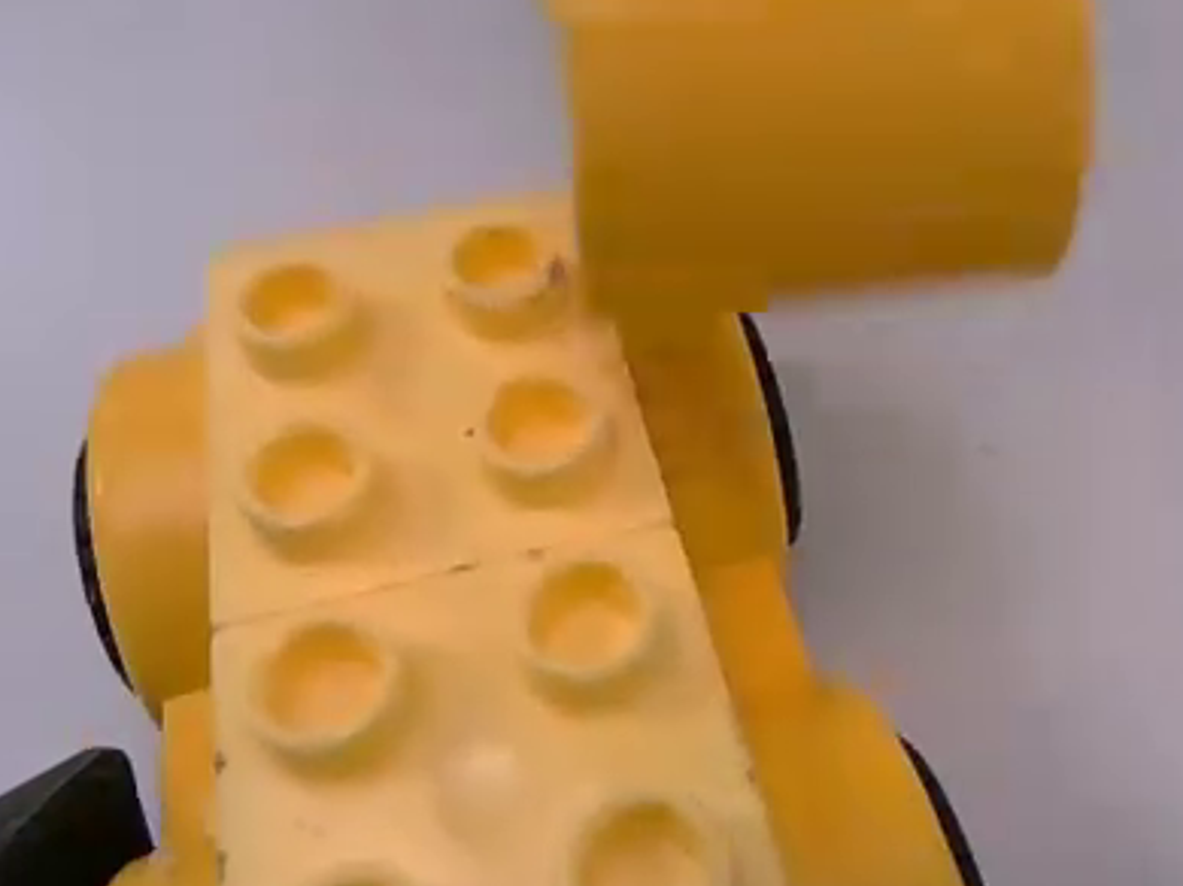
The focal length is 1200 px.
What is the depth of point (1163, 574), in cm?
12.8
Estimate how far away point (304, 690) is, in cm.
7.4
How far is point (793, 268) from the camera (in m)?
0.08
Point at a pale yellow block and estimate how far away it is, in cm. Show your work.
Pixel: (498, 878)
Edge pixels: (220, 819), (760, 806)
Apparent span = √((760 - 220)² + (819 - 806)²) = 540 px
Physical span ≈ 3.1 cm
Distance = focal length · physical span / apparent span = 1200 · 3.1 / 540 = 6.9 cm
